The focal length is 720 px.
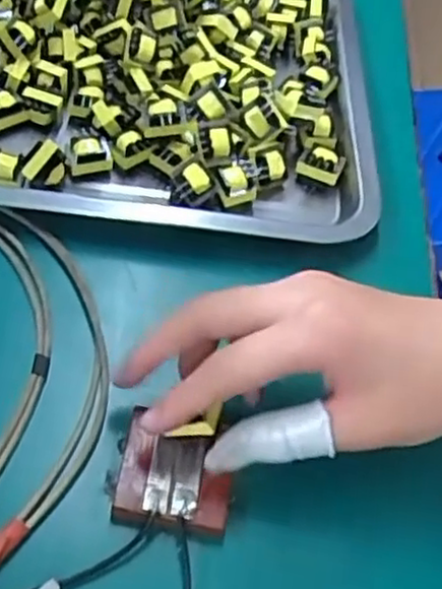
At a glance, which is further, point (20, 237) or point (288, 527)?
point (20, 237)

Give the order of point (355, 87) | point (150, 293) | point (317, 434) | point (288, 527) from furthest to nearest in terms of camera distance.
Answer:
point (355, 87) > point (150, 293) > point (288, 527) > point (317, 434)

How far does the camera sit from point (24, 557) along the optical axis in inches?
11.75

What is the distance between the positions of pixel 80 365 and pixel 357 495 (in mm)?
141

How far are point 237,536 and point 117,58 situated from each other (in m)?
0.307

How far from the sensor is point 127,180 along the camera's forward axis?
427mm

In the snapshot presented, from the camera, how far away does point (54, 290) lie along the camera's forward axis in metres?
0.375

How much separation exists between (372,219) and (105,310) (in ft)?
0.522

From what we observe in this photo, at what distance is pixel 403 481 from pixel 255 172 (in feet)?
0.609

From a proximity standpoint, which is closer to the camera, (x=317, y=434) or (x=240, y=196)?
(x=317, y=434)

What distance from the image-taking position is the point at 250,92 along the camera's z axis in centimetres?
43.8

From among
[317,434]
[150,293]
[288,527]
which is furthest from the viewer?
[150,293]

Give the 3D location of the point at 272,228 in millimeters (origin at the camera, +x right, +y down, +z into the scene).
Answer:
(28, -36, 399)

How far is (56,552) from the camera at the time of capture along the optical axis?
303 millimetres

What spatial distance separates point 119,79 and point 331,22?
0.175 meters

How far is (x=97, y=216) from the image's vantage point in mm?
387

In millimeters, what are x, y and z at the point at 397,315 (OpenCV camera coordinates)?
(71, 8, 303)

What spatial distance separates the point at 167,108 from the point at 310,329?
0.188 meters

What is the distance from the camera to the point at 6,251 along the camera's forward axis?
385 millimetres

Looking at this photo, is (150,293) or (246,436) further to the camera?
(150,293)

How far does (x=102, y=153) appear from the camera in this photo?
1.359 feet

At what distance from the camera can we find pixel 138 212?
1.279ft

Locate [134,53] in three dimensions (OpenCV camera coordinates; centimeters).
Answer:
(-5.5, -15.5, 45.5)
